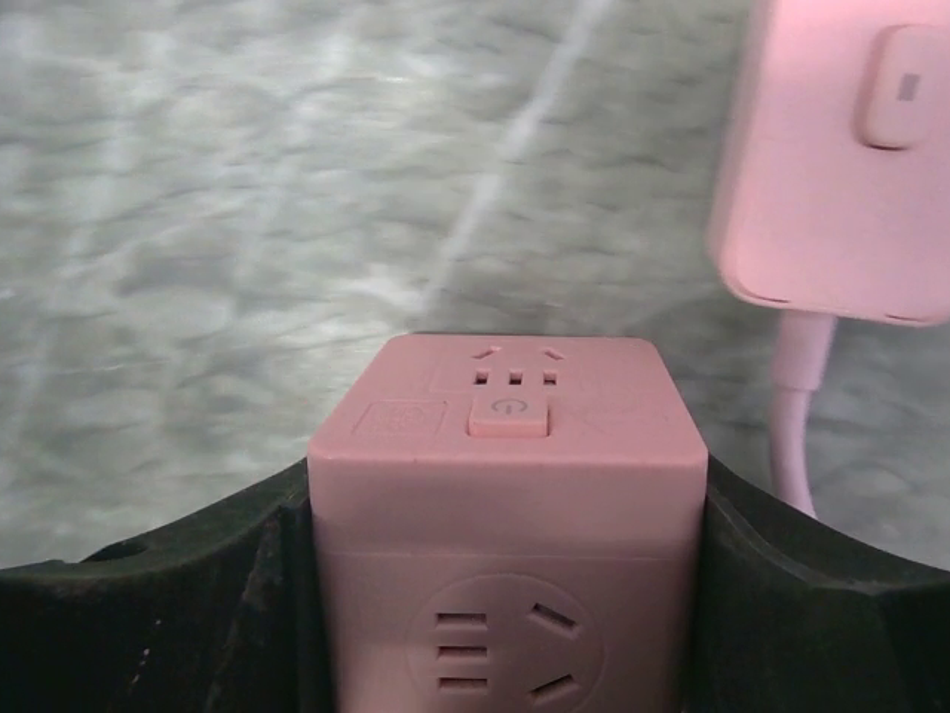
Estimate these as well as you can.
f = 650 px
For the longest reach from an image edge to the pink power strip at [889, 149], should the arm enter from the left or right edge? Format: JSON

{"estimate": "left"}

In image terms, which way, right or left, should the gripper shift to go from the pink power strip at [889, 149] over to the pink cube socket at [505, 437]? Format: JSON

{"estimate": "left"}

